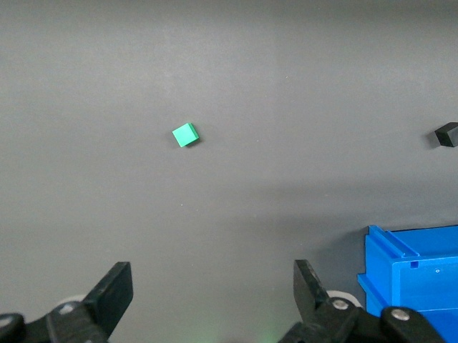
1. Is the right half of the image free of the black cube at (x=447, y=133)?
no
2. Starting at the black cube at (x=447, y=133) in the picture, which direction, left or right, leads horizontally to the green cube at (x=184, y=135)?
left
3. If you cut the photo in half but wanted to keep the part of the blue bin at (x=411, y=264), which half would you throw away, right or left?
left
